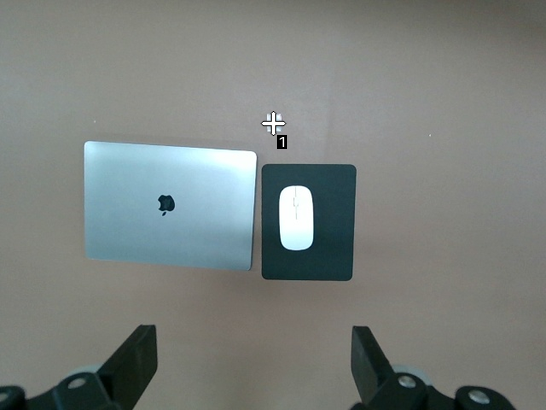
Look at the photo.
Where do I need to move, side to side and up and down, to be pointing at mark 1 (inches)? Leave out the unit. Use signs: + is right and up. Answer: 0.2, 6.8
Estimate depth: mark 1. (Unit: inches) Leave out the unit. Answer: 22.2
